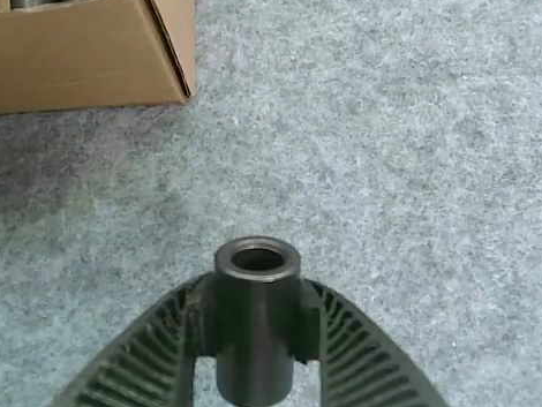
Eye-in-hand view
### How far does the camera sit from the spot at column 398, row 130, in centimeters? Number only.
19.3

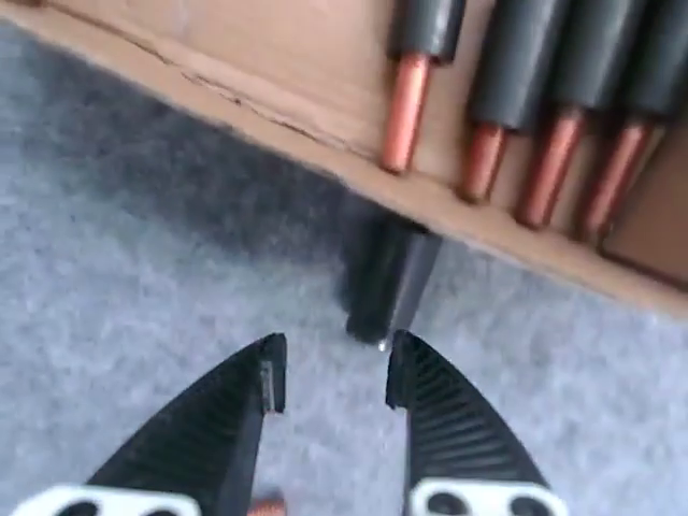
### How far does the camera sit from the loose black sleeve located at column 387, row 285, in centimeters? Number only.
14.4

